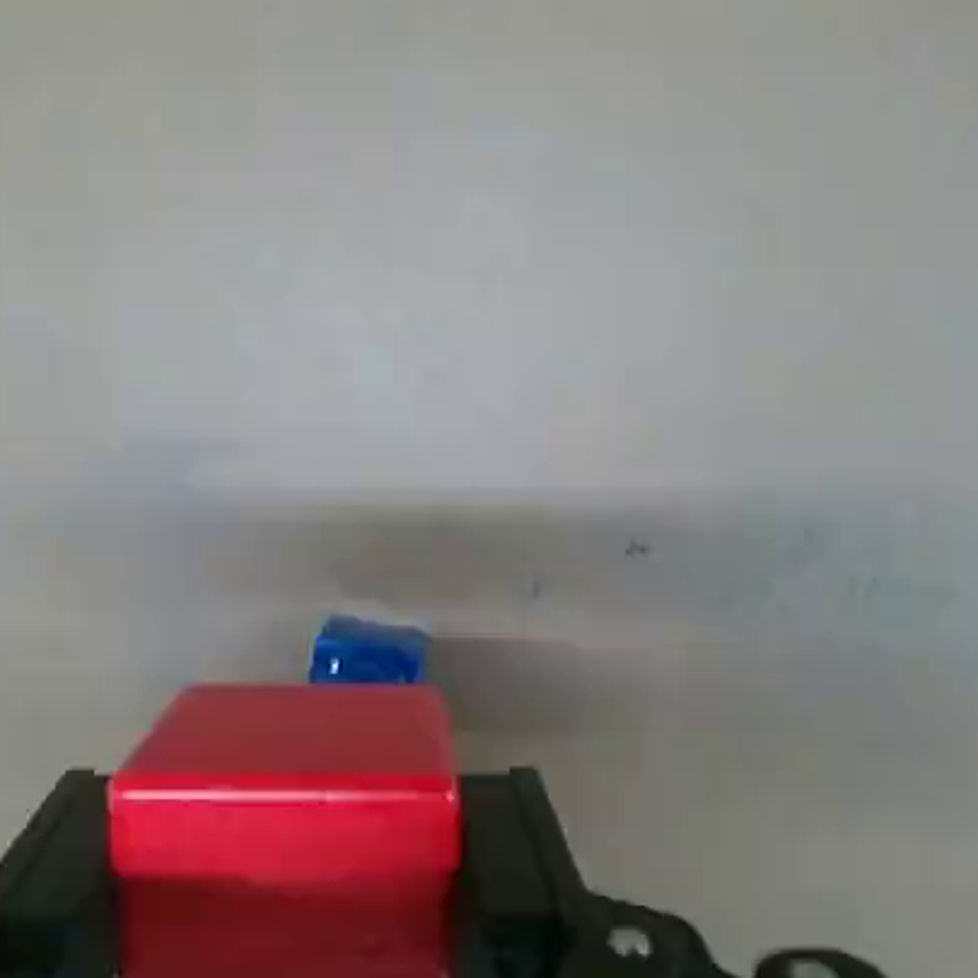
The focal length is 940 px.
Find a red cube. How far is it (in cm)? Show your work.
Location: (286, 863)
Edge pixels: (119, 881), (452, 881)
Size in the image = 452 - 119 = 333 px
True size ≈ 4.4 cm
Distance from the camera = focal length * true size / size in the image = 940 * 4.4 / 333 = 12.4 cm
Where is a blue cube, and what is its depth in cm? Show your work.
Location: (365, 650)
Edge pixels: (312, 649), (428, 649)
Size in the image = 428 - 312 = 116 px
True size ≈ 3.5 cm
Distance from the camera = focal length * true size / size in the image = 940 * 3.5 / 116 = 28.4 cm
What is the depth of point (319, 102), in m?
0.29
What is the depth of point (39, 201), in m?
0.30
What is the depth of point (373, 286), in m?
0.29
